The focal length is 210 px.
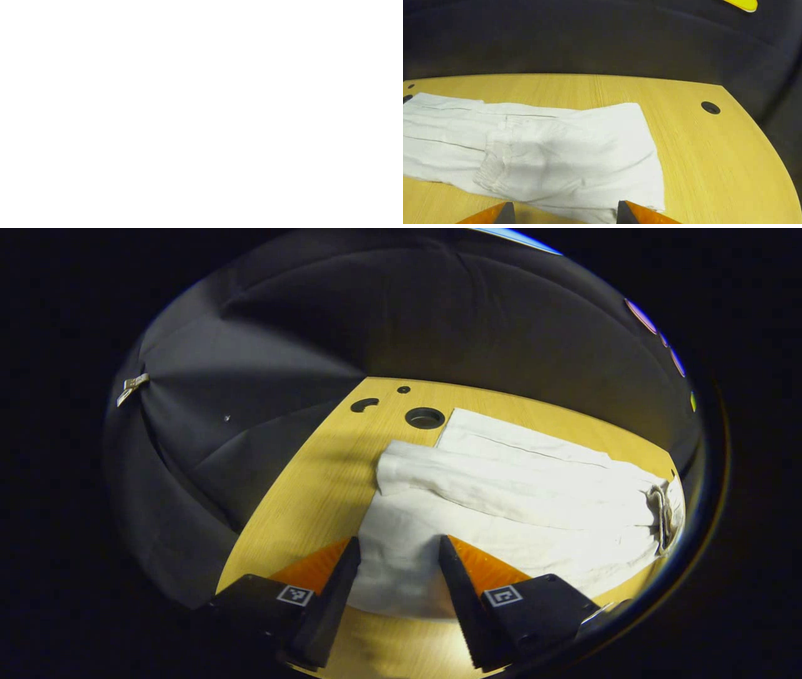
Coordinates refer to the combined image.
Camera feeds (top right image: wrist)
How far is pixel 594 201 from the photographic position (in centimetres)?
22.1

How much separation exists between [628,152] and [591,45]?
0.31m

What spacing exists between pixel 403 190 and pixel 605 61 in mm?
559

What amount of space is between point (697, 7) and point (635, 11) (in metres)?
0.16

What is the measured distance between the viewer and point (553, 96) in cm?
45.1

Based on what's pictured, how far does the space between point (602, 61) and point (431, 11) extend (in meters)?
0.48

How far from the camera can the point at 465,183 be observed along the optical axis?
0.740ft

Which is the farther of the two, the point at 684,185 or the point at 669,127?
the point at 669,127

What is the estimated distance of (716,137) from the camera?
0.39 m

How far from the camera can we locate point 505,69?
1.629 ft

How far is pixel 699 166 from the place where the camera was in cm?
32.2

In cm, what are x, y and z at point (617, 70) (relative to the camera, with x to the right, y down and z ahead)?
(4.3, -13.0, 54.1)

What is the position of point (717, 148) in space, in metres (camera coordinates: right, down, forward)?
(0.244, 0.081, 0.363)

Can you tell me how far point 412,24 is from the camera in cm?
29.6

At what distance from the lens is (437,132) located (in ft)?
0.97

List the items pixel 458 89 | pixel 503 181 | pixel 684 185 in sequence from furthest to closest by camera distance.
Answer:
pixel 458 89 → pixel 684 185 → pixel 503 181

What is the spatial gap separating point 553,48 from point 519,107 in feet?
0.62

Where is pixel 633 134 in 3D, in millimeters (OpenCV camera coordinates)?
(51, 40, 314)

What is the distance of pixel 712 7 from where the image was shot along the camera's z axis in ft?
1.23

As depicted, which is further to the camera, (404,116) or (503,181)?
(404,116)

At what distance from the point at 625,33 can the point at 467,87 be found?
43.9 cm

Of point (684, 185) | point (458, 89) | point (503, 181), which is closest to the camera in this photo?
point (503, 181)

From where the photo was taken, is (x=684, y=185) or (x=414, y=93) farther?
(x=414, y=93)
